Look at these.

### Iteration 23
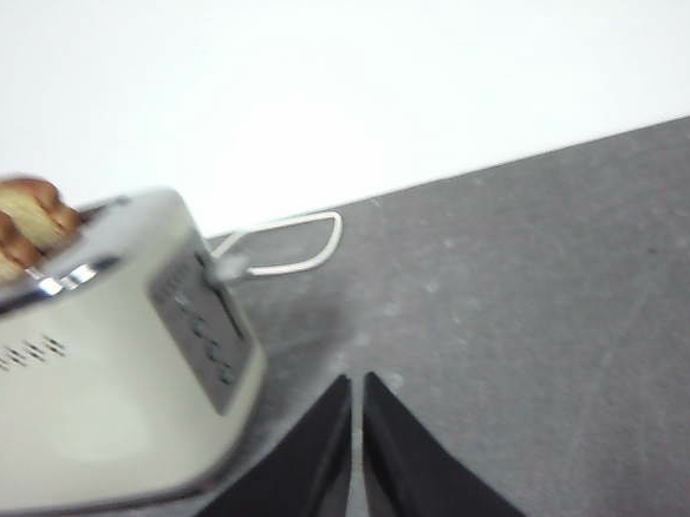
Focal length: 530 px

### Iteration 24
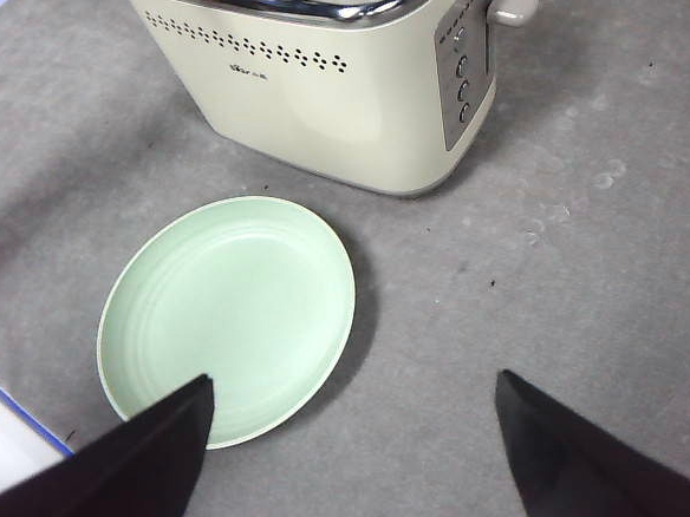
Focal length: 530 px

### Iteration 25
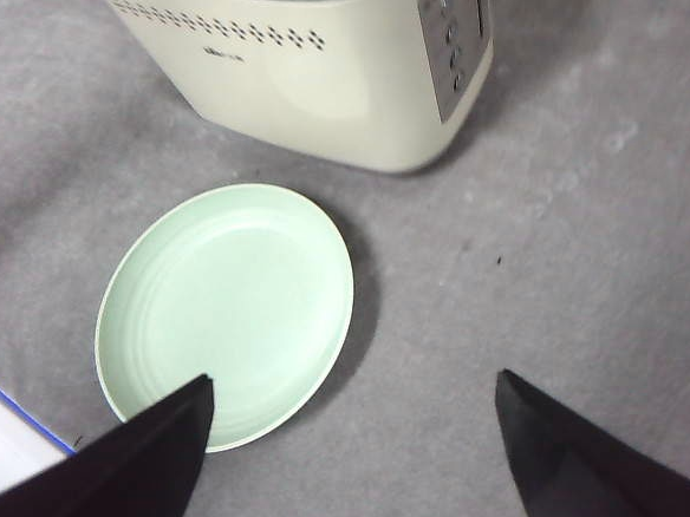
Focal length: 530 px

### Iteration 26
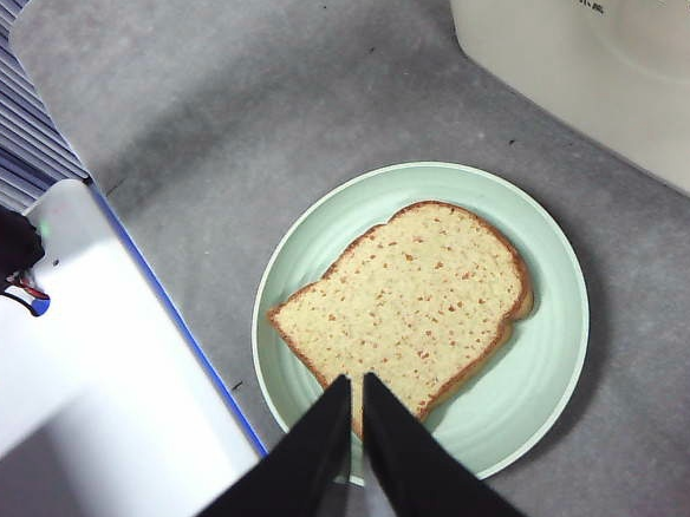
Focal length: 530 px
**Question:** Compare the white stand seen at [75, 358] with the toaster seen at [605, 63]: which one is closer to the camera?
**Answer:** toaster

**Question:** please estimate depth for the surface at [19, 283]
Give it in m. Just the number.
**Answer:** 0.453

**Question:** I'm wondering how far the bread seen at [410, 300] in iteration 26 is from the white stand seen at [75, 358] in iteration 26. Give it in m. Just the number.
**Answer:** 0.267

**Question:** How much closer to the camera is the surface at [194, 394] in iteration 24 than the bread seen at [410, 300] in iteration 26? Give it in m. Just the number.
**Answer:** 0.211

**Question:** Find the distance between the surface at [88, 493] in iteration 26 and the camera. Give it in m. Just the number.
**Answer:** 0.365

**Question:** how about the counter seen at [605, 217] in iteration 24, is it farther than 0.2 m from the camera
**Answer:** yes

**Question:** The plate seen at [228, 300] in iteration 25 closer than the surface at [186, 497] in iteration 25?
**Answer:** no

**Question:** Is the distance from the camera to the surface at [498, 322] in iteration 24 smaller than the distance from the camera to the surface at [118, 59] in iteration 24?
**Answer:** yes

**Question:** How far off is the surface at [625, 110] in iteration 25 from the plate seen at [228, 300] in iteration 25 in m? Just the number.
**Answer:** 0.321

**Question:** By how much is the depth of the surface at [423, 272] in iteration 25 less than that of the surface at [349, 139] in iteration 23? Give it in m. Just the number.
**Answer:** 0.373

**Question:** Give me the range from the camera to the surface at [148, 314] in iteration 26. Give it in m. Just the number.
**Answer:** 0.406

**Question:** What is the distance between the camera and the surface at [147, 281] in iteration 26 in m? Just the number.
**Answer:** 0.419

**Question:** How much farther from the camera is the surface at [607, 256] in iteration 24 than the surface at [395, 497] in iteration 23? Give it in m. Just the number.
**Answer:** 0.295

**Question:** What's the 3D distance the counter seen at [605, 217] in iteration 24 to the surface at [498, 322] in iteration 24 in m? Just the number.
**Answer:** 0.114

